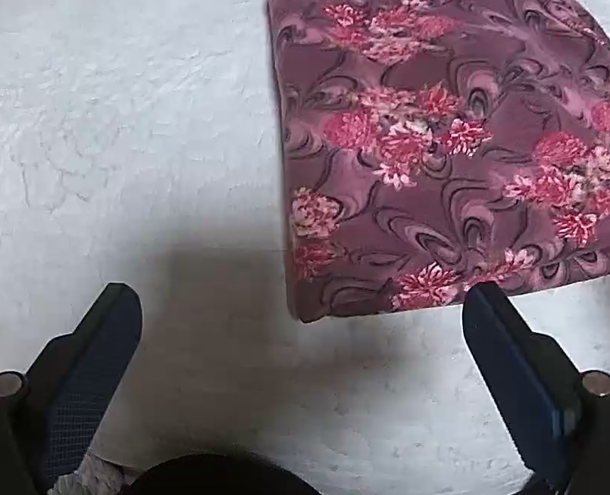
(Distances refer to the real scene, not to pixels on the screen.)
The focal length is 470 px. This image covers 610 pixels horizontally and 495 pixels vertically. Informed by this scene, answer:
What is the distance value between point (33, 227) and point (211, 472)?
0.18 meters

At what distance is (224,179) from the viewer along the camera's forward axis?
0.25 m

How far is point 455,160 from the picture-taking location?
205 millimetres

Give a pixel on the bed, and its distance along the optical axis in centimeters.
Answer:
(57, 120), 28.3 centimeters

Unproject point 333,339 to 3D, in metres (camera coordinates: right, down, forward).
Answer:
(0.013, 0.044, 0.219)

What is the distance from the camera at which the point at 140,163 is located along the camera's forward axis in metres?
0.26

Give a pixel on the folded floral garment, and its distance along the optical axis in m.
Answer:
[445,112], 0.204 m

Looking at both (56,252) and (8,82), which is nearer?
(56,252)

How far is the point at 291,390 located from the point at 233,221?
91 millimetres

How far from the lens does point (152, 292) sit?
9.14 inches

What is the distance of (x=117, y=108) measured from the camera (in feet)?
0.92

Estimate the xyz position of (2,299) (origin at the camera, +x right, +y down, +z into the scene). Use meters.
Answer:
(-0.181, 0.039, 0.239)

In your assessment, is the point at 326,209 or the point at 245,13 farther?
the point at 245,13

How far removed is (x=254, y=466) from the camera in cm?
20.9

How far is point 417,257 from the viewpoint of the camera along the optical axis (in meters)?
0.19

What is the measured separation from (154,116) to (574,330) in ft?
0.89

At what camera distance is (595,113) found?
0.656 ft

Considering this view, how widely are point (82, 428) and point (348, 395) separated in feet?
0.51

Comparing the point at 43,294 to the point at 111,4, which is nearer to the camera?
the point at 43,294
